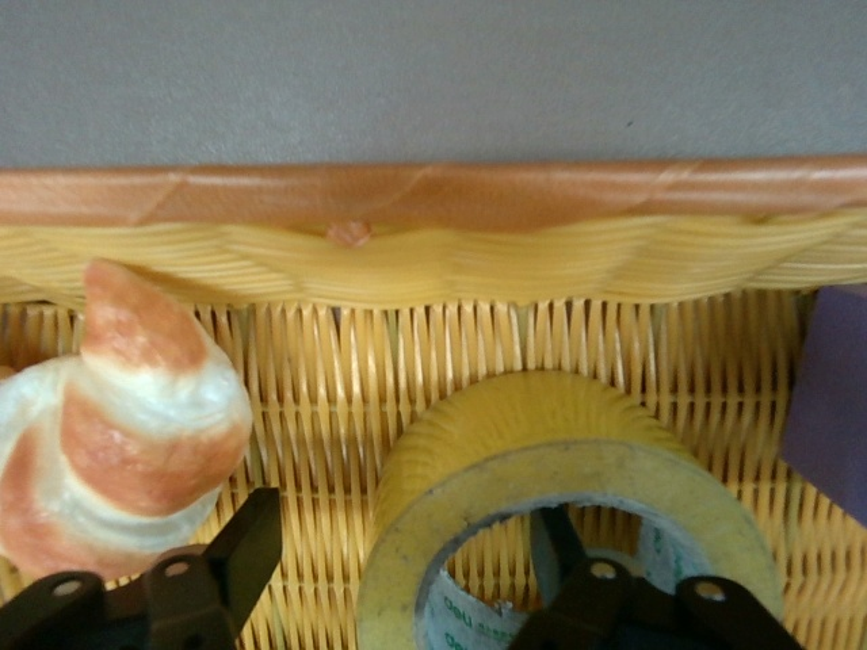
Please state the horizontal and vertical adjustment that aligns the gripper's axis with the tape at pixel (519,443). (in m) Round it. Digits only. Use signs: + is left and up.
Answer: [-0.03, 0.04]
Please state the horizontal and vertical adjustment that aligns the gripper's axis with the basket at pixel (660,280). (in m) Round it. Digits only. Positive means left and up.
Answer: [-0.07, 0.08]
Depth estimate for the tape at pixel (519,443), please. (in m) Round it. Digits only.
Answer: 0.12
